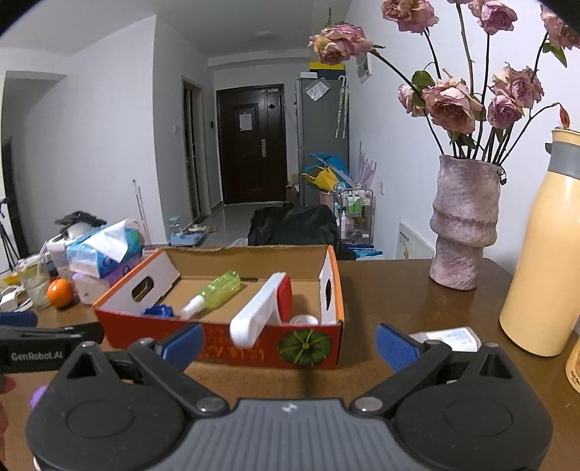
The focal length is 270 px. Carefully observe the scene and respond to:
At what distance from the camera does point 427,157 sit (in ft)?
3.396

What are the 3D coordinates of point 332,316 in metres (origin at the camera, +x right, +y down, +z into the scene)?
(0.048, 0.063, 0.306)

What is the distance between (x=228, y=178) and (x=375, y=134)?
333.7cm

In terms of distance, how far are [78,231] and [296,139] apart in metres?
4.421

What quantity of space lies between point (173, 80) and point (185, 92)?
55.9cm

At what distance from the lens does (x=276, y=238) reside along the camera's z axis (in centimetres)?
152.9

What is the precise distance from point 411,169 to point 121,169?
2706mm

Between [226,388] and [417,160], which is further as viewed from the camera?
[417,160]

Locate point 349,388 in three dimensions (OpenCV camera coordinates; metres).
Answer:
(0.064, 0.140, 0.271)

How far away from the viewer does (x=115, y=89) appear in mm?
1976

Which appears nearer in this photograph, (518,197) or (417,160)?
(518,197)

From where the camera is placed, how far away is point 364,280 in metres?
0.502

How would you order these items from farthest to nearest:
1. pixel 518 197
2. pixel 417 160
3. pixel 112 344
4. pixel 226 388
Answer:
1. pixel 417 160
2. pixel 518 197
3. pixel 112 344
4. pixel 226 388

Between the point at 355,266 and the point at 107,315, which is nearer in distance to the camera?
the point at 107,315

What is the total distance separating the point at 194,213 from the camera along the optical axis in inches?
142.27

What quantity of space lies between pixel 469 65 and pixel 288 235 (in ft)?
4.314

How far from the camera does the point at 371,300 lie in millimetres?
437

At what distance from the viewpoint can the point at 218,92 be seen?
3.916 meters

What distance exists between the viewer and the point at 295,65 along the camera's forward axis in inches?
145.46

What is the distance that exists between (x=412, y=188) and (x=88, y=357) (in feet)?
4.659

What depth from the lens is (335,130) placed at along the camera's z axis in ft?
8.801

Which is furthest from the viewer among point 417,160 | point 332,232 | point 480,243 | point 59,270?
point 332,232

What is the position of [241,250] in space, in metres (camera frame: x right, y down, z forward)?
(-0.091, -0.020, 0.490)
